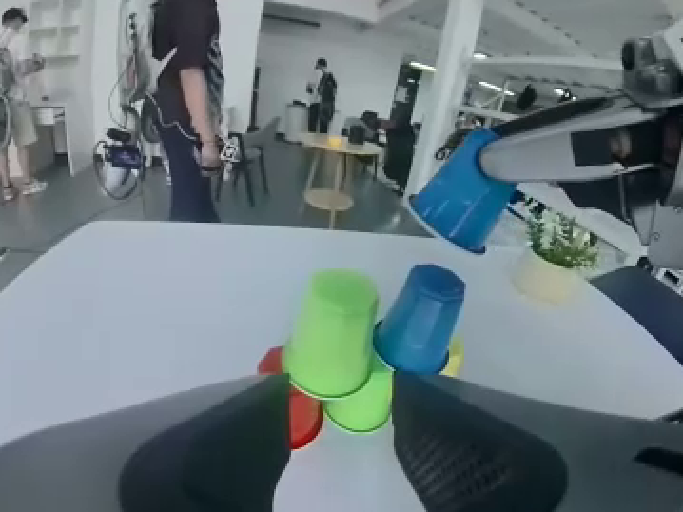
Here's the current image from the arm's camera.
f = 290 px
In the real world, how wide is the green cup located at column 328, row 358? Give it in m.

Somewhere near 0.058 m.

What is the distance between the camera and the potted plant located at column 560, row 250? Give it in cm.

Somewhere near 50.4 cm.

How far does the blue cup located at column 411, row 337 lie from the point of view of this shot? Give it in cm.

I'd estimate 22.1 cm.

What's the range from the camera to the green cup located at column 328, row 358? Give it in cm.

Around 19.6 cm.

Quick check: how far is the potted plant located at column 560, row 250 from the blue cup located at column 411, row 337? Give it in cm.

About 48.6 cm.

